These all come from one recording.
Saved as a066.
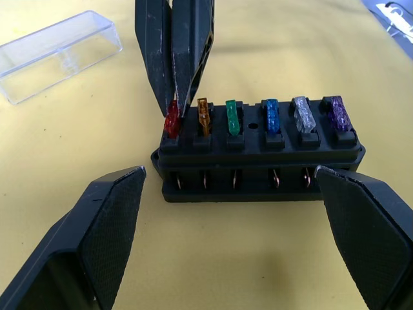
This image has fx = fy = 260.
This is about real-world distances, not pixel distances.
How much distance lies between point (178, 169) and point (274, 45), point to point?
Approx. 152 mm.
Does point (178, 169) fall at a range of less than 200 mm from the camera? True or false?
True.
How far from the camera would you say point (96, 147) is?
Approx. 154 mm.
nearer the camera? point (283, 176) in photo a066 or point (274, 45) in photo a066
Point (283, 176) in photo a066.
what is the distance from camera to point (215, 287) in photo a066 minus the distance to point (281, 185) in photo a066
Approx. -20 mm.
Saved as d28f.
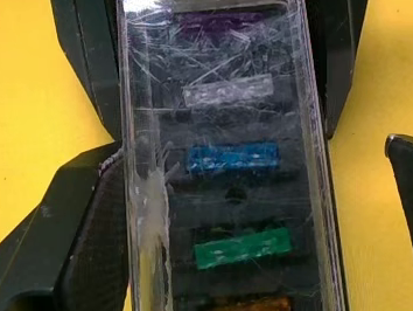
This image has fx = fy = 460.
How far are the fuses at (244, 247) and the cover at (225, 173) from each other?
Approx. 15 mm.
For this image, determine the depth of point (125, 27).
Approx. 102 mm.
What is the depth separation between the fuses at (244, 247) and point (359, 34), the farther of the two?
Approx. 21 mm.
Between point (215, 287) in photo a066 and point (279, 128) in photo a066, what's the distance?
Approx. 74 mm.
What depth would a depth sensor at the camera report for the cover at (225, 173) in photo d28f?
Approx. 93 mm.
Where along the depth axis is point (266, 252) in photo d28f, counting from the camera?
Approx. 93 mm.
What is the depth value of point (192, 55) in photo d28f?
Approx. 100 mm.
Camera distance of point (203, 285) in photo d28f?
Approx. 93 mm.
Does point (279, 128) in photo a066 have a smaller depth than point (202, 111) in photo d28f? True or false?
False.
